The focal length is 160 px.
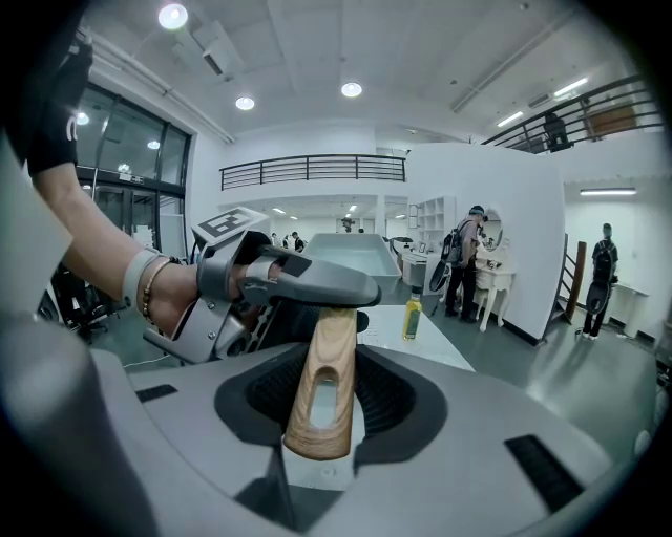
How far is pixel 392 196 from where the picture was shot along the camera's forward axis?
4415mm

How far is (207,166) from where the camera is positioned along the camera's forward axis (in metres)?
3.605

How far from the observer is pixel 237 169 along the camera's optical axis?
171.69 inches

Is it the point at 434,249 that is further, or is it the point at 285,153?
the point at 285,153

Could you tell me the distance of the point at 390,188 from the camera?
4338 millimetres

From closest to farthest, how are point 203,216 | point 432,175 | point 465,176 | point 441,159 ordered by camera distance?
point 465,176 < point 441,159 < point 432,175 < point 203,216

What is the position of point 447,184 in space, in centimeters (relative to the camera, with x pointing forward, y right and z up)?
(249.4, 217.8, 162.5)

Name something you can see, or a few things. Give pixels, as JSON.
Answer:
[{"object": "wooden handle", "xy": [323, 367]}]

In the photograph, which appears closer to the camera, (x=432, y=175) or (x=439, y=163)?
(x=439, y=163)

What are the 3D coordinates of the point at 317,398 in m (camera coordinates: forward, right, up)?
(0.318, -0.043, -0.315)

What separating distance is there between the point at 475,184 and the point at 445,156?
101.3cm

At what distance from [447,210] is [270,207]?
5.431 metres

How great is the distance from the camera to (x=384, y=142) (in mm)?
5410

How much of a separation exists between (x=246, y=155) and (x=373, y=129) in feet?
14.316

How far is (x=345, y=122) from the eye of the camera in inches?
160.81

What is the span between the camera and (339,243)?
0.410m

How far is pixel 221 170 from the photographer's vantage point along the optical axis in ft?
13.990

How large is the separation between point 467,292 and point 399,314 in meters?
1.698
